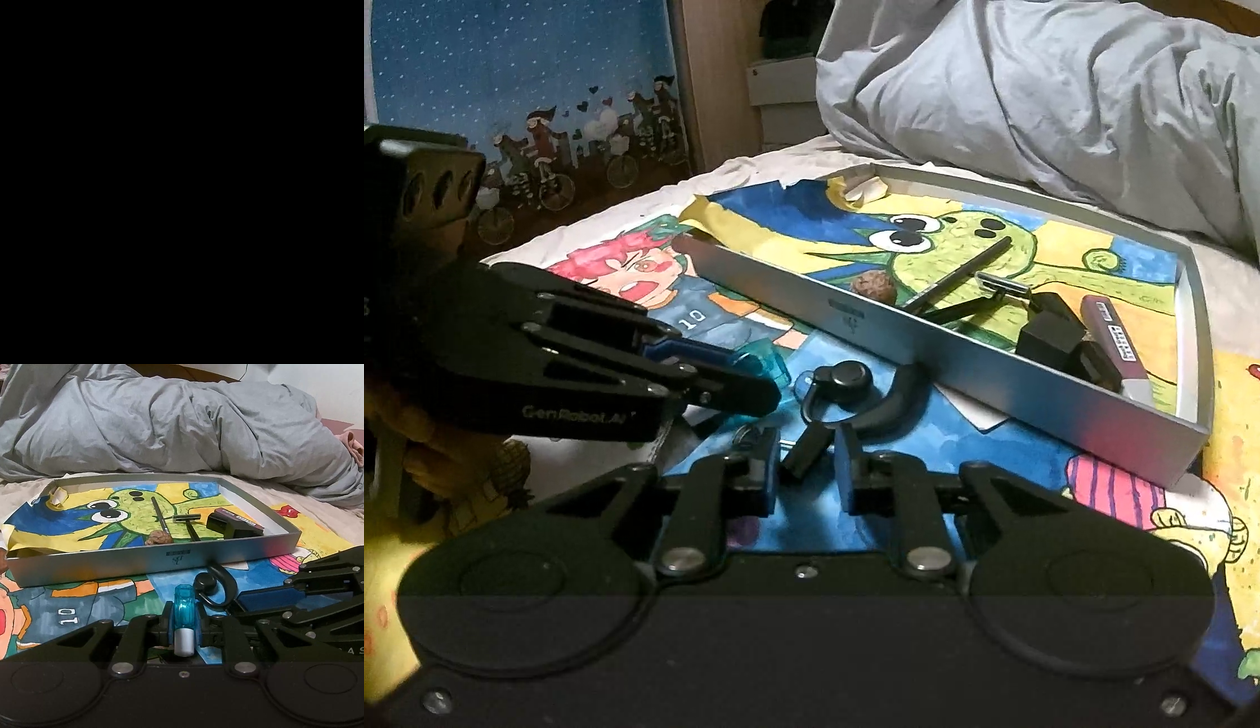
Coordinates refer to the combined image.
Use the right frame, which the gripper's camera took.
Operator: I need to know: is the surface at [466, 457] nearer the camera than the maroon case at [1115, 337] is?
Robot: yes
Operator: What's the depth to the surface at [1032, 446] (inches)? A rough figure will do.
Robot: 6 inches
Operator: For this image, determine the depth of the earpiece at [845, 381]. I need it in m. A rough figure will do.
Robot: 0.19 metres
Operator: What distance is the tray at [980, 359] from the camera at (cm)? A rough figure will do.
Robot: 17 centimetres
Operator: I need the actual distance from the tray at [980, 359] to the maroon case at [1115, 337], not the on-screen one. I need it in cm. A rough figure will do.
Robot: 10 centimetres
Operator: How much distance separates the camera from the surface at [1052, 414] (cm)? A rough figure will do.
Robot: 15 centimetres
